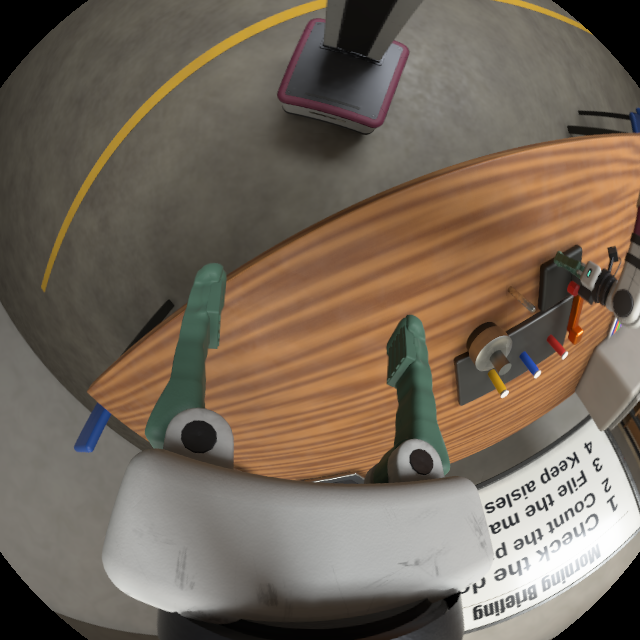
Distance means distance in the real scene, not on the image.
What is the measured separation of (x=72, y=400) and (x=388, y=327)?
430.0cm

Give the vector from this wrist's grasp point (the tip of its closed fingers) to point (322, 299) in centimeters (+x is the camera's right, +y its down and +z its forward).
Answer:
(0.8, -3.1, 29.6)

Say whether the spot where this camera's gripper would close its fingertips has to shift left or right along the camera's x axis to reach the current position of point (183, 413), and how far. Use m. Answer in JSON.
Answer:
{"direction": "left", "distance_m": 0.032}

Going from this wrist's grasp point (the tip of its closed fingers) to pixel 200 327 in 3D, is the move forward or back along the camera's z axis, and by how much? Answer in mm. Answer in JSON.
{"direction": "back", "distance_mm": 53}

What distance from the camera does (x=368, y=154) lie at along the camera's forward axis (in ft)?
2.819

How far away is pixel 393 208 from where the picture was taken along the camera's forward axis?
1.109ft

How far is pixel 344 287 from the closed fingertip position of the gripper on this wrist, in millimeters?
291

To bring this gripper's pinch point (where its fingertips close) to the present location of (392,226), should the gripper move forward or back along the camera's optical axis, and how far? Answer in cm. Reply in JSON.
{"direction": "forward", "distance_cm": 22.0}

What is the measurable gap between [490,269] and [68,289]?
2503 millimetres

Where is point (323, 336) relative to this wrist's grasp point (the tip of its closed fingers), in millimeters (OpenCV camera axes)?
(11, 39, 345)

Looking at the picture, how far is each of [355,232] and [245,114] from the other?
92.5 centimetres

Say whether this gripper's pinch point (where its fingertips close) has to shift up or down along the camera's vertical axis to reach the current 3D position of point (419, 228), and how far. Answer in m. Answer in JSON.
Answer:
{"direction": "up", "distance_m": 0.147}

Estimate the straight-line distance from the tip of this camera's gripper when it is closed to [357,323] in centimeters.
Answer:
33.7

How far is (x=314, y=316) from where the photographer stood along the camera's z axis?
452mm

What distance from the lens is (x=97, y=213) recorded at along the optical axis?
883 mm

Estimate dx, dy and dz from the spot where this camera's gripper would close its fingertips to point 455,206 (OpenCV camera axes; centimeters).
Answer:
(23.5, -18.8, 19.4)

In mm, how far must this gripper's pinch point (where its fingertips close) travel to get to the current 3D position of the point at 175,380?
88

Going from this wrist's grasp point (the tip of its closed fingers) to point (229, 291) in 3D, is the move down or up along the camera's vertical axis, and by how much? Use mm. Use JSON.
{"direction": "up", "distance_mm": 47}

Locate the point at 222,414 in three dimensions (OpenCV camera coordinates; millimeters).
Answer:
(-299, 290, 649)

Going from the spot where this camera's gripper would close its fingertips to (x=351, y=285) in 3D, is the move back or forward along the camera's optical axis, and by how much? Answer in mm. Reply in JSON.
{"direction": "forward", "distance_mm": 281}
